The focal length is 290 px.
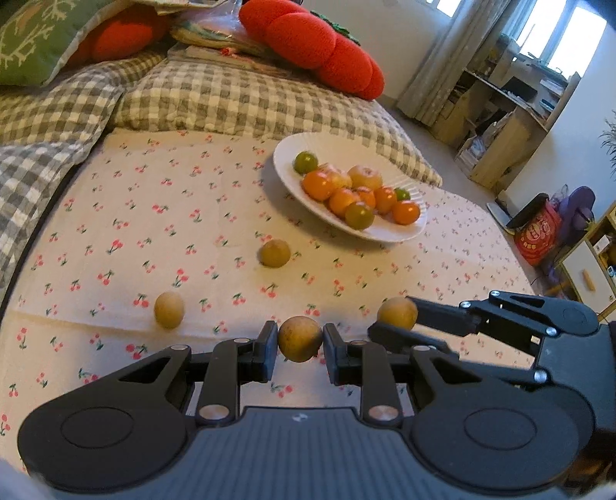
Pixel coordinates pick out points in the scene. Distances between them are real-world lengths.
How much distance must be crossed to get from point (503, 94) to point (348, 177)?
6.529 feet

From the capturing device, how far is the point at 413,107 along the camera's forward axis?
78.53 inches

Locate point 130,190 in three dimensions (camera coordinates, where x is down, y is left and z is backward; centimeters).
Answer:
(-8.4, 19.1, -28.0)

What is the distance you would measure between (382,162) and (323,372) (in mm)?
327

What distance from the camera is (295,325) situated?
0.150 meters

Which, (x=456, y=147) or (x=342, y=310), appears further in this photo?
(x=456, y=147)

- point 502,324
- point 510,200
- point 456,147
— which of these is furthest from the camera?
point 456,147

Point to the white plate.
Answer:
[293, 185]

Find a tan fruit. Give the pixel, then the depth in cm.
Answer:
(299, 339), 14.6 cm

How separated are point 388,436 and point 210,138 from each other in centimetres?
41.9

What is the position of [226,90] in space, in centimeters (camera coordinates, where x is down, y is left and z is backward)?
(-26.3, 10.8, -36.7)

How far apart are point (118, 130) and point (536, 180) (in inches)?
87.13

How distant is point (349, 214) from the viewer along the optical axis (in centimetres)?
29.3

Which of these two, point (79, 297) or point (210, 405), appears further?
point (79, 297)

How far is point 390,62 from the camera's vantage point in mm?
1876

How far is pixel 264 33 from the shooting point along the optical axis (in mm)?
411

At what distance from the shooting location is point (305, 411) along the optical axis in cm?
6.1

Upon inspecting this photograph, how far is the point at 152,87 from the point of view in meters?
0.324

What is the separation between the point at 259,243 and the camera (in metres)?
0.293
